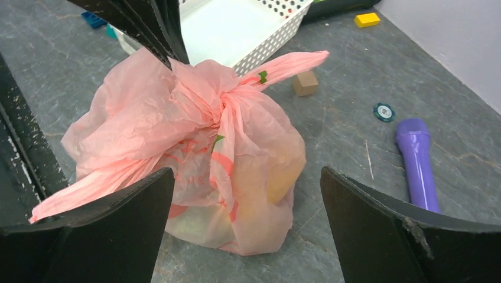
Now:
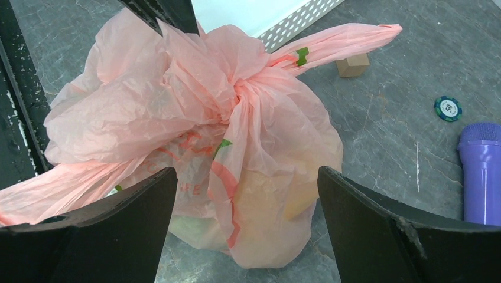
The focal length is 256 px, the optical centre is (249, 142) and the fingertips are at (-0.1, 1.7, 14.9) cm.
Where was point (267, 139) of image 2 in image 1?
[247, 131]
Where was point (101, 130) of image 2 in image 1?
[132, 134]
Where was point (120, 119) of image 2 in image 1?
[145, 125]
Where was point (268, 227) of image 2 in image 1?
[259, 198]
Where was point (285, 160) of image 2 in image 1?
[261, 146]
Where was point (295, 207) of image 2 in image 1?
[275, 192]
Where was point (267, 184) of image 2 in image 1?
[253, 161]
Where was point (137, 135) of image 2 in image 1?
[157, 136]
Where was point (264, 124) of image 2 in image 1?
[244, 121]
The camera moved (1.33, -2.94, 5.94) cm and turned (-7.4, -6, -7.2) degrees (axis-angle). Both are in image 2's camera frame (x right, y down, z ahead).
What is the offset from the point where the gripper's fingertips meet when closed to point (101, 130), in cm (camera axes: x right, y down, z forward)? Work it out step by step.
Match in image 1: (132, 134)
Lens distortion: small
With the camera's turn undone = (132, 134) rotated by (7.4, 6, 7.2) degrees = (165, 89)
Shift in x = 165 - 101 = 64 px
Pixels from centre = 165 - 249 = -84 px
Depth = (focal length · move right - pixels from centre · move ahead) / shift = (256 · 1.33 - (-84) · 5.94) / 64 = (340.48 - (-498.96)) / 64 = 839.44 / 64 = 13.1 cm
Right of the camera = (x - centre x) · depth / focal length = (101 - 249) · 13.1 / 256 = -7.6 cm
Down from the camera = (y - centre y) · depth / focal length = (130 - 142) · 13.1 / 256 = -0.6 cm
Offset = (right, down, depth) - fingertips = (-7.6, -0.6, 13.1) - (-0.1, 1.7, 14.9) = (-7.5, -2.3, -1.8) cm
If I closed now, would that point be between the fingertips? no
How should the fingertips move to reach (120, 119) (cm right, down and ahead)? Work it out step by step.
Match in image 1: (145, 125)
Lens distortion: small
With the camera's turn undone = (145, 125) rotated by (7.4, 6, 7.2) degrees = (178, 81)
Shift in x = 178 - 120 = 58 px
Pixels from centre = 178 - 249 = -71 px
Depth = (focal length · move right - pixels from centre · move ahead) / shift = (256 · 1.33 - (-71) · 5.94) / 58 = (340.48 - (-421.74)) / 58 = 762.22 / 58 = 13.1 cm
Right of the camera = (x - centre x) · depth / focal length = (120 - 249) · 13.1 / 256 = -6.6 cm
Down from the camera = (y - centre y) · depth / focal length = (119 - 142) · 13.1 / 256 = -1.2 cm
Offset = (right, down, depth) - fingertips = (-6.6, -1.2, 13.1) - (-0.1, 1.7, 14.9) = (-6.5, -2.9, -1.8) cm
If I closed now, would that point be between the fingertips? no
